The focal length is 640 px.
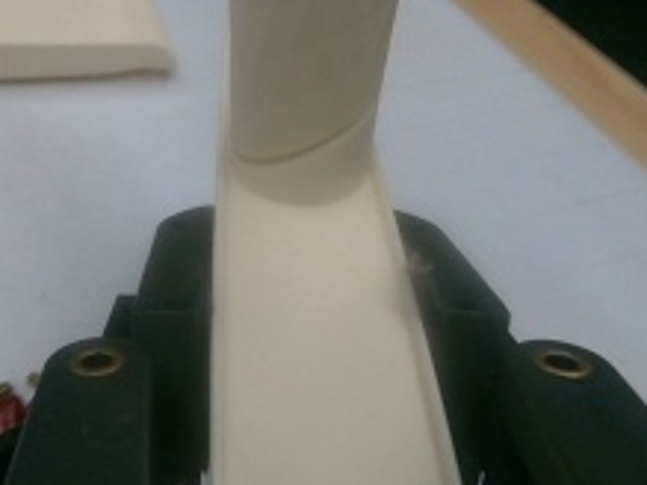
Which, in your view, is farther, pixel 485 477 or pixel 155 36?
pixel 155 36

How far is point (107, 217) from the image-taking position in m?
0.215

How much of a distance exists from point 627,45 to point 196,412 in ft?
5.261

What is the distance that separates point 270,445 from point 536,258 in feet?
0.661

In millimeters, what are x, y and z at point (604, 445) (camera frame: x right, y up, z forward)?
(25, -19, 62)

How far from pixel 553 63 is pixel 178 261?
0.367 m

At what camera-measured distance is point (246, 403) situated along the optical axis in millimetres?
77

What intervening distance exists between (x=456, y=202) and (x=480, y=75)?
0.106 metres

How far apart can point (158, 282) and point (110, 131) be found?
7.03 inches

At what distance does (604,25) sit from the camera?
1414mm

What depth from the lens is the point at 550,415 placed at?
66 millimetres

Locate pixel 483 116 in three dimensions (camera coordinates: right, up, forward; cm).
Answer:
(7.4, 5.9, 31.6)

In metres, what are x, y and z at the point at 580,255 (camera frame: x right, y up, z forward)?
(0.099, -0.005, 0.264)

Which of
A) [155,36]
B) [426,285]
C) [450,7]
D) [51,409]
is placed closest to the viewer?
[51,409]

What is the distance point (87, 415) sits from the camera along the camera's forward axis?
6.1cm

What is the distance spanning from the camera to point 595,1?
136.5 cm

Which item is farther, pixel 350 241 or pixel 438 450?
pixel 350 241

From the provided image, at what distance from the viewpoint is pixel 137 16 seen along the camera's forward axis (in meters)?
0.300

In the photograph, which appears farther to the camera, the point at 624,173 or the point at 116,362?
the point at 624,173

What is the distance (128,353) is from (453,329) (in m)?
0.039

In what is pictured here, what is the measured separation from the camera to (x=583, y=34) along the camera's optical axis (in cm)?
142.2

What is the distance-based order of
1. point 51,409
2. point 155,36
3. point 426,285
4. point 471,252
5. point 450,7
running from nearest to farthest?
point 51,409 < point 426,285 < point 471,252 < point 155,36 < point 450,7

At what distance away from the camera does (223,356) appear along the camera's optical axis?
0.081m
